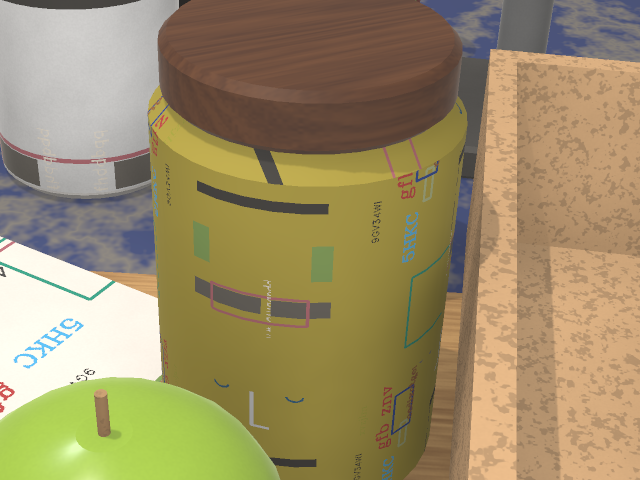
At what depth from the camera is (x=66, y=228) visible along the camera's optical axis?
0.408m

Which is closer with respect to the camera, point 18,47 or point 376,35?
point 376,35

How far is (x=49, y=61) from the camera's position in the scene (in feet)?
1.284

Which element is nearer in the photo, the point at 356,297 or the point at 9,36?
the point at 356,297

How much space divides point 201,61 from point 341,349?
7.5cm

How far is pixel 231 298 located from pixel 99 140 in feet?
0.582

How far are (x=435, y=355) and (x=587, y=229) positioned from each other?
5.32 inches

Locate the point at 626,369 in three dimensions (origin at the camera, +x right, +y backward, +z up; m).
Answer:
(0.098, -0.346, -0.041)

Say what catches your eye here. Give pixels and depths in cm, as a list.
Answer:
- jar (308, 221): 23.6 cm

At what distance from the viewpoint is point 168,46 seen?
9.53 inches

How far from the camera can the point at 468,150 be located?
1.455 feet

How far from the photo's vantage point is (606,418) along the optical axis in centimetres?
32.6

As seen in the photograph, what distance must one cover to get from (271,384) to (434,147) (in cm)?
6.9

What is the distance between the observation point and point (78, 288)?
37.6 cm

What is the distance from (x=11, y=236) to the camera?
403 mm

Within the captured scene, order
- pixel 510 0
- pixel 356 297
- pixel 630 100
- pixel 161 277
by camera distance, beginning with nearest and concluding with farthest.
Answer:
pixel 356 297, pixel 161 277, pixel 630 100, pixel 510 0

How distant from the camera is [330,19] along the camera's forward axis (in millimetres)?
258

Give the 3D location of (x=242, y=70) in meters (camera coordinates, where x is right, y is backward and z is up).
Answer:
(-0.017, -0.232, 0.036)
